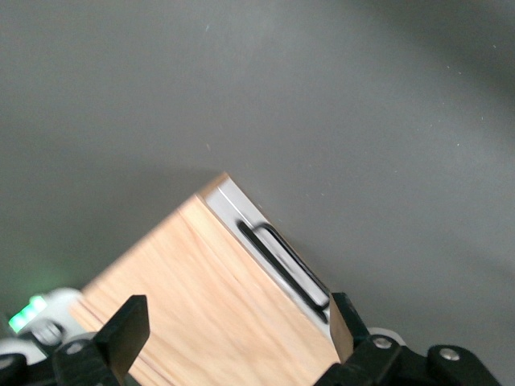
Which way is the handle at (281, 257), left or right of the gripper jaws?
right

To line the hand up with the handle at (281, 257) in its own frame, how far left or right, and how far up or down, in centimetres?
right by 4.1, down by 5.3

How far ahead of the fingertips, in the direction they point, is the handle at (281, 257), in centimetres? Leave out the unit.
28.9

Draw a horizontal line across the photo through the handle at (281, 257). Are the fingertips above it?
no

